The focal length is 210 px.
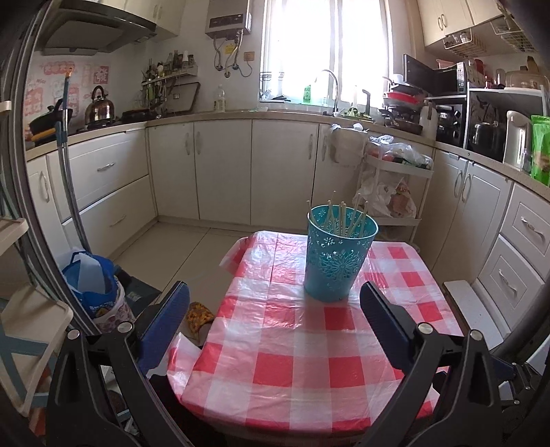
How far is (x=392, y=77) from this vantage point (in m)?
1.229

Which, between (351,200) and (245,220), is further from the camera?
(245,220)

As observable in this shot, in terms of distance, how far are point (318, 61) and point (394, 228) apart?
1.425m

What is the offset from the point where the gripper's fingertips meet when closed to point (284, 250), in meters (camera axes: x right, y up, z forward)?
(0.029, -0.034, 0.412)

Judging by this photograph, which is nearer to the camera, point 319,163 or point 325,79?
point 319,163

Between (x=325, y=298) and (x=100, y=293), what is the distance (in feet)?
2.148

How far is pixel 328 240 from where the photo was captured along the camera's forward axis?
1.057 feet

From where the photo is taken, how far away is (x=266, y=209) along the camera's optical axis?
132.0 cm

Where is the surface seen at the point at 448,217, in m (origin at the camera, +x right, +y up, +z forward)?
(0.933, 0.030, 0.842)

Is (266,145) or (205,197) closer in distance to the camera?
(266,145)

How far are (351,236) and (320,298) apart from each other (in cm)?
14.1

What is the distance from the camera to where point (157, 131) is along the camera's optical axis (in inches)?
45.26

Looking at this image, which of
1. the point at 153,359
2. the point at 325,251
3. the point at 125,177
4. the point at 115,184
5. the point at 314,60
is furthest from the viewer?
the point at 314,60

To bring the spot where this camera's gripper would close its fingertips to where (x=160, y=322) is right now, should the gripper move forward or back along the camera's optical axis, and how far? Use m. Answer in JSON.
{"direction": "back", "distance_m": 0.052}

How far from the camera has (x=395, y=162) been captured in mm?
838

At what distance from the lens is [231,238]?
136.6 cm

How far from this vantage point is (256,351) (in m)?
0.283

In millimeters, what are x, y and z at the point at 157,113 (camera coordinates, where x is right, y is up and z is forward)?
(-953, 901, 1377)

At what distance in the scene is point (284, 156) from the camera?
1.150 m

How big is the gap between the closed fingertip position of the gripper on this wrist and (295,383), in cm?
22.0

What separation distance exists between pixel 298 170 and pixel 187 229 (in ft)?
2.824

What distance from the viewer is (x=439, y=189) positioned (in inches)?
36.54

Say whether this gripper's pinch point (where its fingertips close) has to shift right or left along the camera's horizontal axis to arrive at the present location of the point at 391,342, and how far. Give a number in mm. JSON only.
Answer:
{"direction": "right", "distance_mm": 52}

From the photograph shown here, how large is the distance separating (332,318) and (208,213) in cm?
119.8

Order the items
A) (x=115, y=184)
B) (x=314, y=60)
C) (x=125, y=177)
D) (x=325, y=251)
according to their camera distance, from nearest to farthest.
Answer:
(x=325, y=251) < (x=115, y=184) < (x=125, y=177) < (x=314, y=60)

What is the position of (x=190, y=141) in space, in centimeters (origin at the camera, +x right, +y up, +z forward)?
(-51.2, 50.7, 116.5)

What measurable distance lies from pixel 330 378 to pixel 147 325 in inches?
11.29
